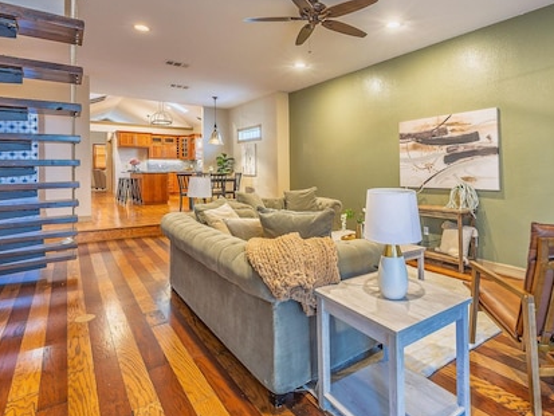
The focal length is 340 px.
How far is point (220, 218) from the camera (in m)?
2.96
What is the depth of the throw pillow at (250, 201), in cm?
436.3
